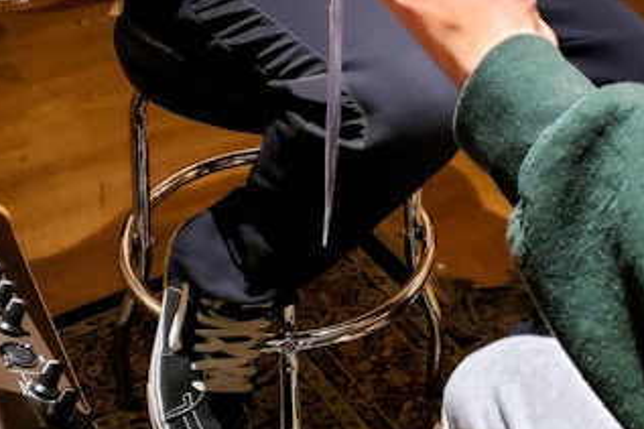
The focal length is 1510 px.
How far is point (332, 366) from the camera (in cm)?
159.9
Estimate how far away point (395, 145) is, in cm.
124.5
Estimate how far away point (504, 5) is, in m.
0.95
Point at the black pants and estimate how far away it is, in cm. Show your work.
Pixel: (374, 104)
Endpoints: (179, 230), (634, 15)
Size in the image = √((634 - 179)² + (230 - 15)²) = 503 px
Actual size ≈ 42.5 cm
Distance from the camera = focal length × actual size / size in the image = 1510 × 42.5 / 503 = 127.6 cm
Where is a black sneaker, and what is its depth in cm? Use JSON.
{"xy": [204, 383], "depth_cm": 136.0}
